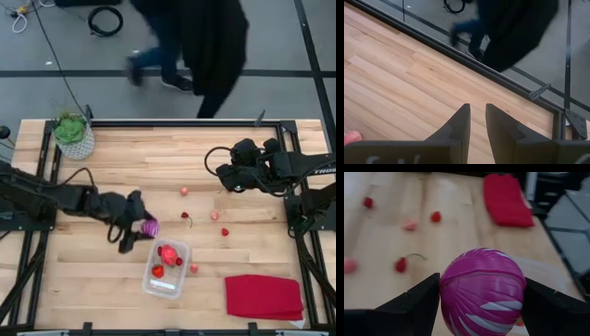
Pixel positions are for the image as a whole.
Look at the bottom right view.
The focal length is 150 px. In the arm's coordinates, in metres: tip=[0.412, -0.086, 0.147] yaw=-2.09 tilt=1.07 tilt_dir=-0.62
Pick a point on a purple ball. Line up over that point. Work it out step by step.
Purple ball: at (482, 292)
Spot straight below the gripper: (476, 280)
Offset right in the image ≈ -0.004 m
Offset up in the image ≈ -0.022 m
Image right, in the arm's axes = (cos(yaw), sin(yaw)) = (cos(-2.09), sin(-2.09)) = (-0.496, -0.868)
Image up, in the arm's axes = (-sin(yaw), cos(yaw)) = (0.868, -0.496)
Move = offset right × image right + offset up × image up = -0.004 × (-0.496, -0.868) + (-0.022) × (0.868, -0.496) = (-0.017, 0.014) m
Goal = tip + move = (0.412, -0.086) + (-0.017, 0.014) = (0.395, -0.072) m
Length of the move = √((-0.017)² + 0.014²) = 0.022 m
Lined up already (within 0.02 m)? 0.022 ≥ 0.02, so no
